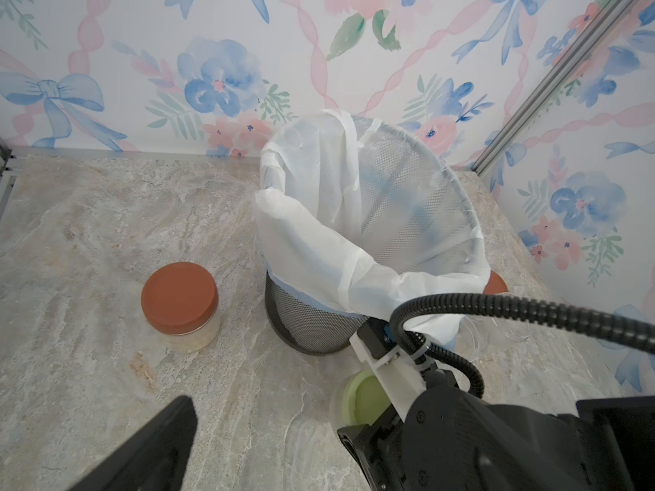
Would the rust-red-lidded jar at column 179, row 300 be more than 10 cm from the camera in this shot? Return a boolean. Answer: True
please estimate depth for the spot at pixel column 563, row 227 Answer: 72 cm.
How far from the camera would you say the spot at pixel column 555, row 143 is? Answer: 73 cm.
does the spot at pixel column 311, row 35 sit closer to the lens than the spot at pixel column 602, row 169 does
Return a boolean. Answer: True
Which of the two, the spot at pixel column 363, row 422 or the spot at pixel column 625, row 77, is further from the camera? Answer: The spot at pixel column 625, row 77.
What's the distance to the spot at pixel column 341, row 48 from the camera position? Answer: 54 cm.
